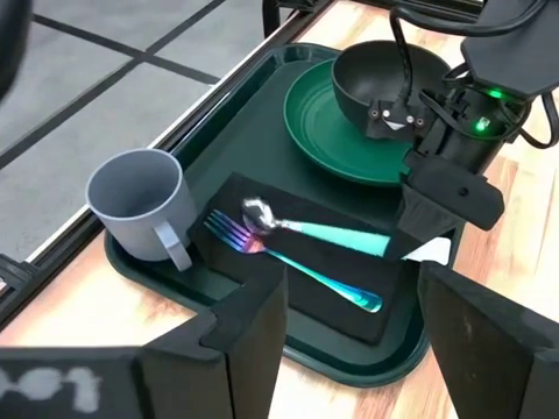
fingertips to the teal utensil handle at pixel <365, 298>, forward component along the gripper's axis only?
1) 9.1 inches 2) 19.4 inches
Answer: 1) 9.1 inches
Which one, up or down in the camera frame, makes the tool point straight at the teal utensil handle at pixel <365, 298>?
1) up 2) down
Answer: 2) down
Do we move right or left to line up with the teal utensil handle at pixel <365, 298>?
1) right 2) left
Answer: 1) right
